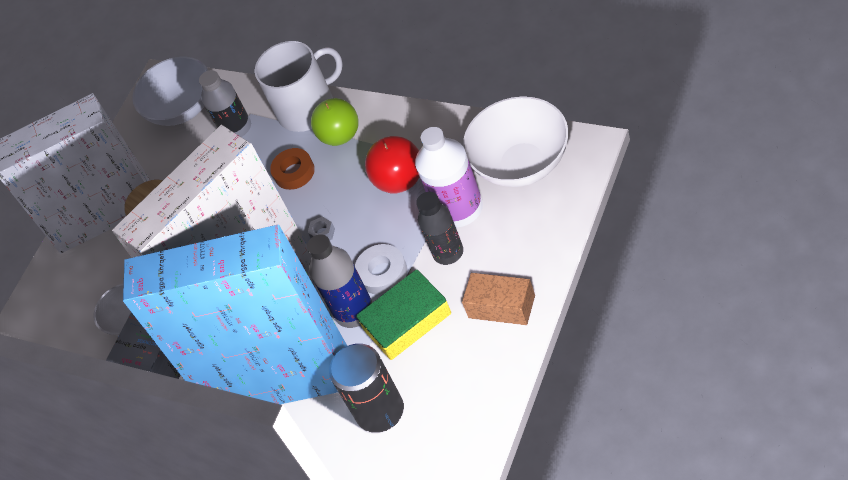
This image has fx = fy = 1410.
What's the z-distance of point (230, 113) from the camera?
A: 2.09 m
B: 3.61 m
A
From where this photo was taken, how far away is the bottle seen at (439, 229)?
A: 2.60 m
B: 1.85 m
B
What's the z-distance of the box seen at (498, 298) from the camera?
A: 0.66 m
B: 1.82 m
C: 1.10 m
B
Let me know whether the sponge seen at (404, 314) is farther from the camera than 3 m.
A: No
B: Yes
A
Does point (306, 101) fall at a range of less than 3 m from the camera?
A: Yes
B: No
A
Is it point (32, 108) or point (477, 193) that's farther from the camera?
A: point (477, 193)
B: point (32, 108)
B
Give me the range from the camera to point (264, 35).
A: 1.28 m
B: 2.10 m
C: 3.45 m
C
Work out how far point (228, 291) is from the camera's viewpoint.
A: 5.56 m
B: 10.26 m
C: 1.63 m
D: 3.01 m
C
